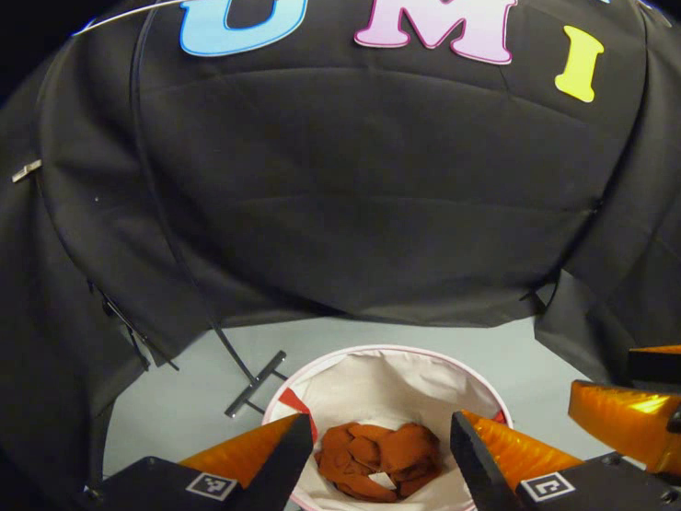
**Question:** Measure point x=212, y=400 to the pale grey floor near x=181, y=408, straight line. In m, please. Roughly is fine. Return JSON.
**Answer:** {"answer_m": 0.13}

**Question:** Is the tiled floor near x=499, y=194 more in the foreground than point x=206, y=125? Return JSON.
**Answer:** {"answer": null}

**Question:** the depth at point x=360, y=266? In m, please. Roughly is fine. Return JSON.
**Answer:** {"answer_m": 0.74}

